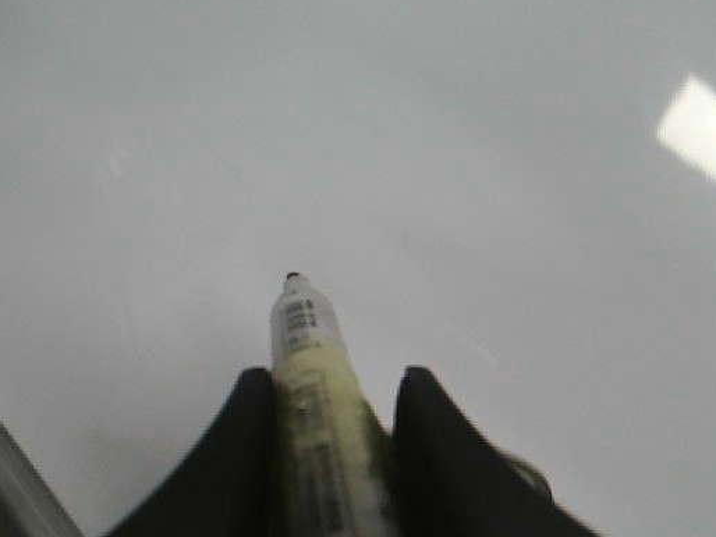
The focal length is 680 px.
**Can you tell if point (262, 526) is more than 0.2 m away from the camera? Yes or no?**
No.

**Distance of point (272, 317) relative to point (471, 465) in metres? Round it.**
0.06

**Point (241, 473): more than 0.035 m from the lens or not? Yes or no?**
Yes.

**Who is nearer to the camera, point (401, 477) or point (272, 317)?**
point (401, 477)

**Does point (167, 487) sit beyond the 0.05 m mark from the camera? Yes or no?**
Yes.

